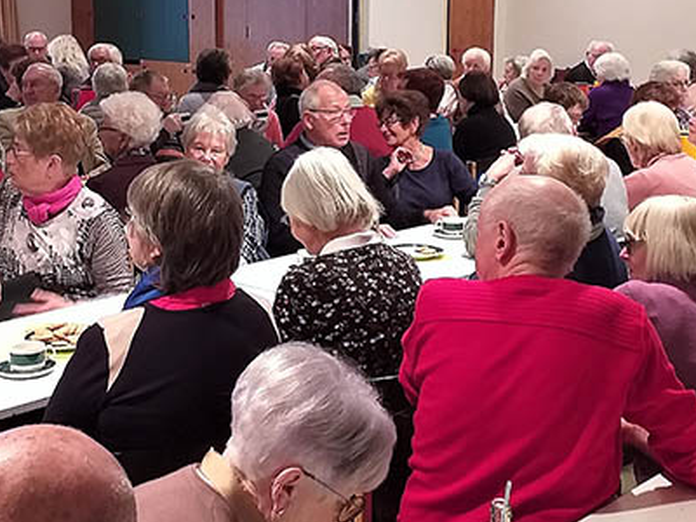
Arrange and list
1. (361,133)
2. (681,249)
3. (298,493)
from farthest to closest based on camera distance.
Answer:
(361,133) > (681,249) > (298,493)

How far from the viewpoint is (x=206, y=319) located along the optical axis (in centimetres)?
263

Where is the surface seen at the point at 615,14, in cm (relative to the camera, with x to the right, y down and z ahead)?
(275, -254, 1237)

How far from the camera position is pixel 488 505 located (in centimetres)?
248

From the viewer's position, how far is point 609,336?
7.88 feet

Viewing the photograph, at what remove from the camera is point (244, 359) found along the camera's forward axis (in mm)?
2632

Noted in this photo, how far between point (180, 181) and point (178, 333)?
390 millimetres

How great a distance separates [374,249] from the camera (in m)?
3.28

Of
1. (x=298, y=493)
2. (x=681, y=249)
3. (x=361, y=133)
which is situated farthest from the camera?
(x=361, y=133)

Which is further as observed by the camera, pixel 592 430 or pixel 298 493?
pixel 592 430

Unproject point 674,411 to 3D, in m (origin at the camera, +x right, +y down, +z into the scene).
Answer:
(0.66, 0.30, 2.45)

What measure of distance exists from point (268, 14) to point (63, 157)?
9651 mm

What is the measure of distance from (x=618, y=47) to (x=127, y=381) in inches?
418

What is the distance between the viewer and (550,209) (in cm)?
253

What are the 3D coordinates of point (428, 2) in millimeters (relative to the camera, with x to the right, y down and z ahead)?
(825, -2638, 12228)

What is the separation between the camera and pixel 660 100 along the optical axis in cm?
693

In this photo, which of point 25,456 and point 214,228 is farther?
point 214,228

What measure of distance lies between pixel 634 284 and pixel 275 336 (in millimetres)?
974

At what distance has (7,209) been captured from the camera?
414 cm

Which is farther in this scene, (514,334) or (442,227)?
(442,227)

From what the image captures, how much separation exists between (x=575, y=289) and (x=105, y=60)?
733 cm

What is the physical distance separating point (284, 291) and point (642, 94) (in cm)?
461

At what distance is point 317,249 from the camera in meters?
3.56
